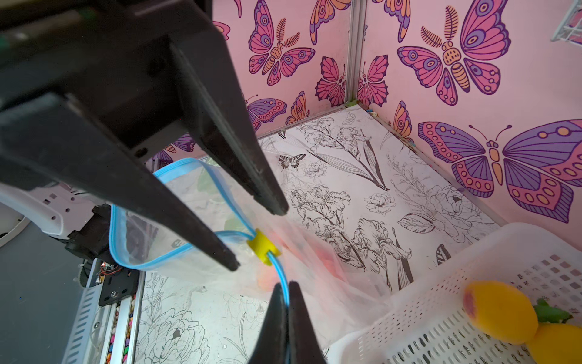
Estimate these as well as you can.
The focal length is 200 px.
The range from the camera to the spot at (254, 194) is 10.9 cm.
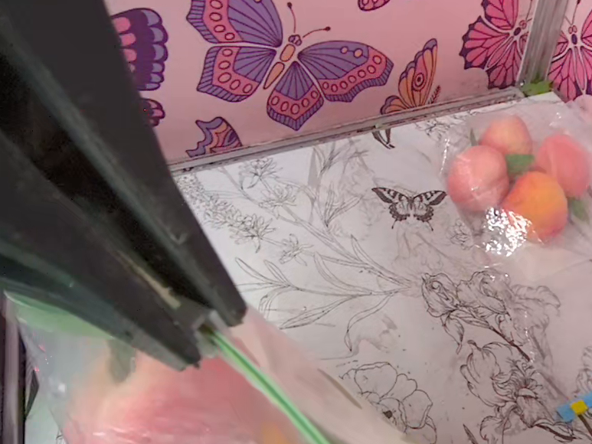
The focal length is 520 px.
The range from the camera to the spot at (584, 145) is 64.8 cm.
